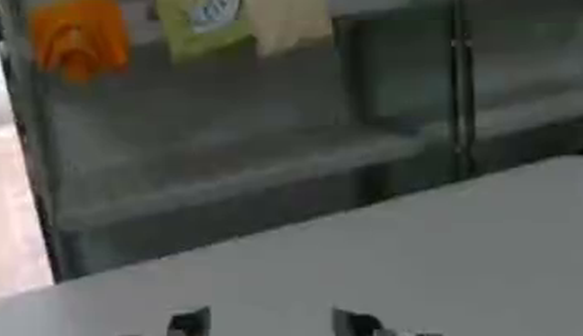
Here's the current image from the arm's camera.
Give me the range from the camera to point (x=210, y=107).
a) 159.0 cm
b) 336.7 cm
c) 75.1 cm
a
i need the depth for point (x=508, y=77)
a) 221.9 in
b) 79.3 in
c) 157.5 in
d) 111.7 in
b
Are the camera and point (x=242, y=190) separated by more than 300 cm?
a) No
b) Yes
a
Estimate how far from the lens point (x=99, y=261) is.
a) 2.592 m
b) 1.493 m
b
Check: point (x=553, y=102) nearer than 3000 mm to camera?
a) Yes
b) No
a
